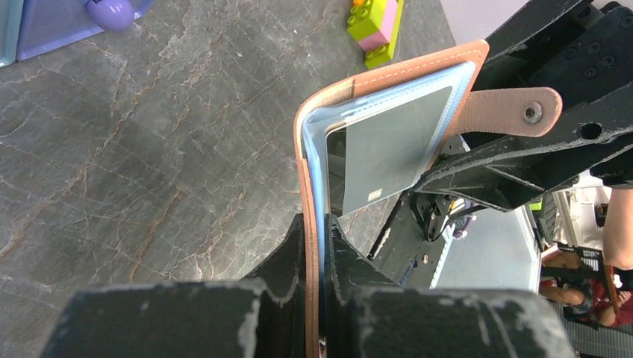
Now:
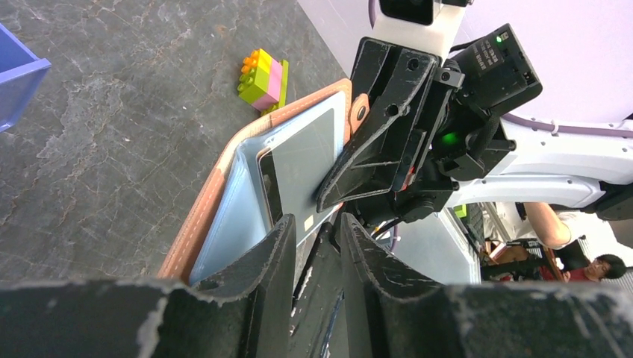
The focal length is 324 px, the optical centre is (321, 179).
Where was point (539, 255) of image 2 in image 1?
[594, 267]
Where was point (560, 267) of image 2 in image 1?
[618, 285]
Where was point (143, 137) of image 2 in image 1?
[255, 55]
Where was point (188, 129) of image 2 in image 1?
[296, 56]
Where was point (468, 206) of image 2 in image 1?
[545, 199]
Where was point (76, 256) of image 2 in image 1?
[184, 167]
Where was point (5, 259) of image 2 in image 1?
[126, 156]
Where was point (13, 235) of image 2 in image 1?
[134, 132]
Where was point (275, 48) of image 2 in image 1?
out of view
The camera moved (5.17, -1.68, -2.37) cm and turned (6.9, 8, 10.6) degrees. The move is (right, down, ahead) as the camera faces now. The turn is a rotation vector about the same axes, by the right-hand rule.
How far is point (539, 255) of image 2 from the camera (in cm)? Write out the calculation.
Same point in image 1: (594, 267)
Lens distortion: small
Without the rotation = (594, 267) rotated by (-6.9, -8, -10.6) degrees = (545, 254)
Shift in x = 545 - 539 = 6 px, too small to triangulate
Estimated depth ≈ 313.2 cm
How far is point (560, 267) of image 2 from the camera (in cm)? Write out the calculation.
Same point in image 1: (618, 285)
Lens distortion: small
Without the rotation = (618, 285) rotated by (-6.9, -8, -10.6) degrees = (568, 266)
Shift in x = 568 - 560 = 8 px, too small to triangulate
Estimated depth ≈ 293.0 cm
